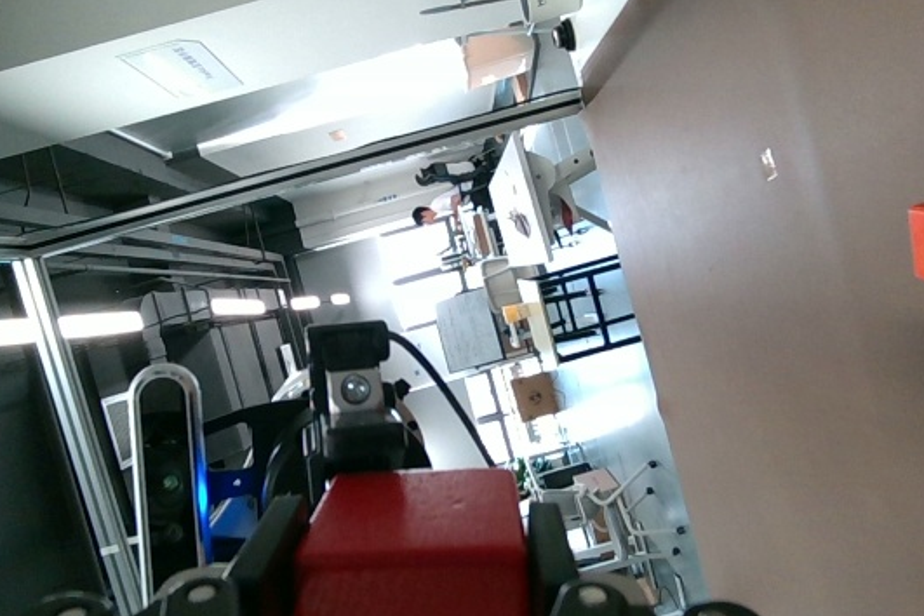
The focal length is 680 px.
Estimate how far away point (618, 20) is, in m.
1.021
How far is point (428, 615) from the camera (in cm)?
13.5
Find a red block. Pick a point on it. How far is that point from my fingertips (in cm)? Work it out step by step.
Where the fingertips would meet: at (421, 536), depth ≈ 16.4 cm
Red block: at (413, 615), depth ≈ 13.5 cm
Ahead = object depth - fingertip depth = 13.5 - 16.4 = -2.9 cm
Right of the fingertips ≈ 0.0 cm
Down from the fingertips ≈ 0.6 cm
Straight-line distance = √(ahead² + right² + down²) = √((-2.9)² + 0.0² + 0.6²) = 3.0 cm
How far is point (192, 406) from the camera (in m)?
0.280
